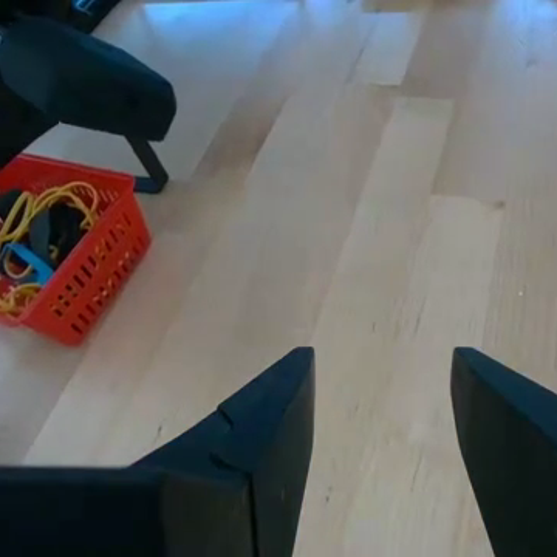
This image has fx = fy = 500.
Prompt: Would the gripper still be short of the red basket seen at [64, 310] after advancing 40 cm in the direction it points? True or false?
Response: False.

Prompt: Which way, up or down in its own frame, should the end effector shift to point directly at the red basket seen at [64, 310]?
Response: Down.

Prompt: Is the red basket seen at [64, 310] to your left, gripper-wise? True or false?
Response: True.

